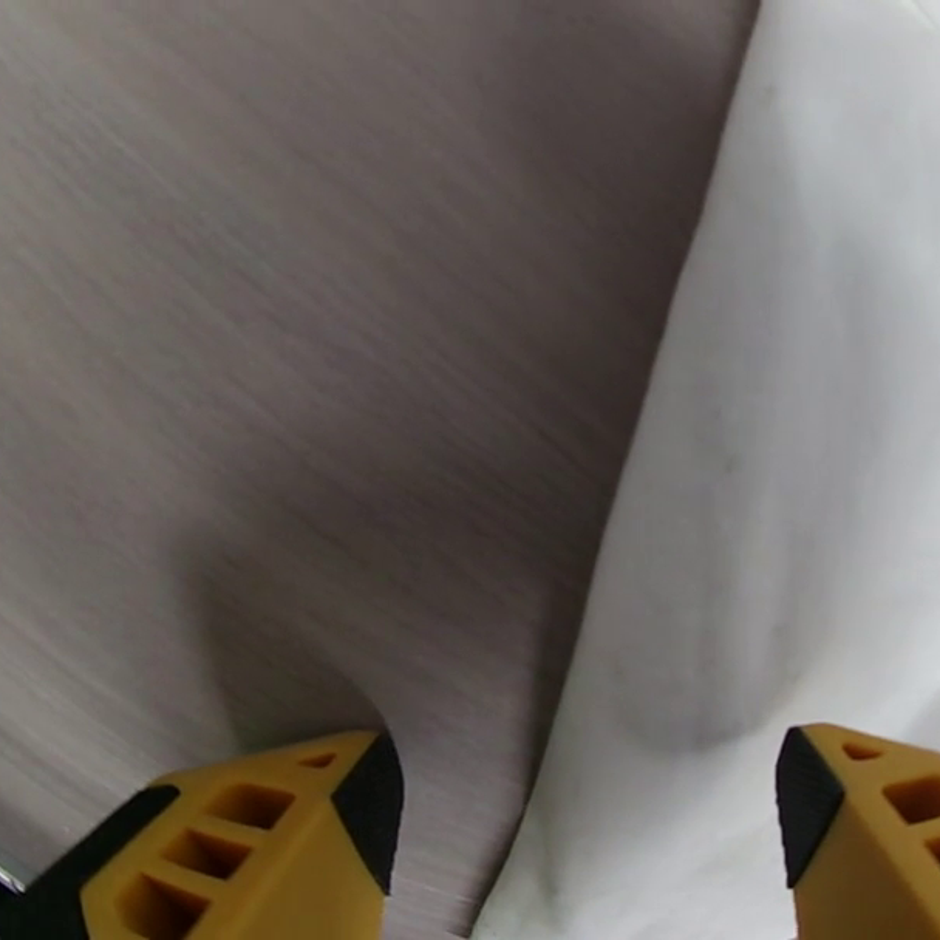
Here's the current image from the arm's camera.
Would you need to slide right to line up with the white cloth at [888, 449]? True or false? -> true
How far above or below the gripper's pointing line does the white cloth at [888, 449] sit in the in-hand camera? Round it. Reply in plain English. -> 4 cm up in the tool frame.
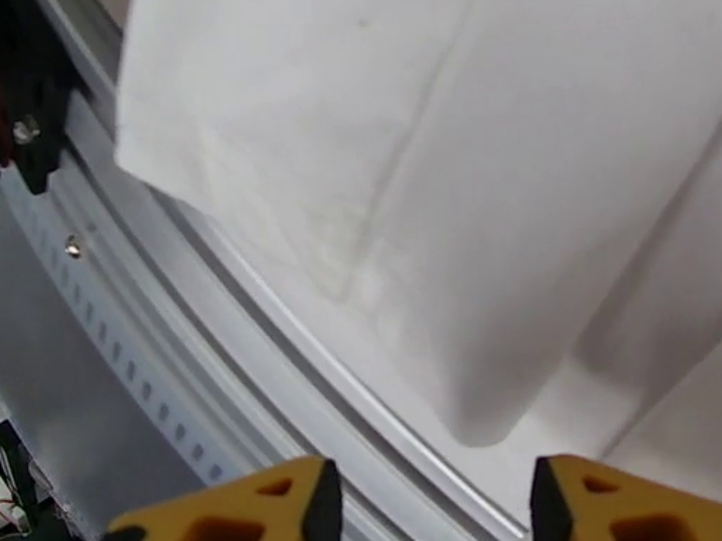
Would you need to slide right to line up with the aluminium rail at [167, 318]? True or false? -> false
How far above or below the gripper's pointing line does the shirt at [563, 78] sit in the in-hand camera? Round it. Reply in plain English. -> 6 cm up in the tool frame.
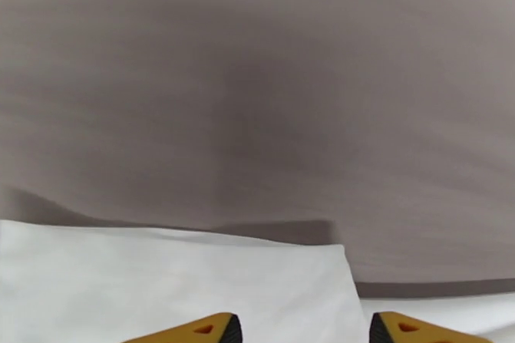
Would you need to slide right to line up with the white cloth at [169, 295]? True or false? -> false
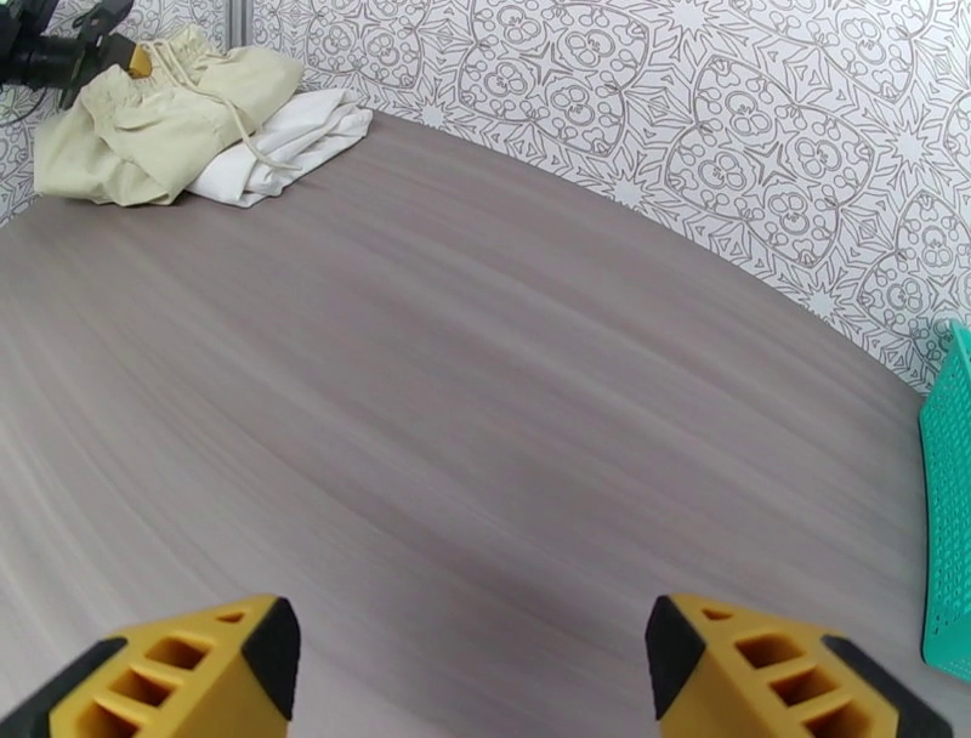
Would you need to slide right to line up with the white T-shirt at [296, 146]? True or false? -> false
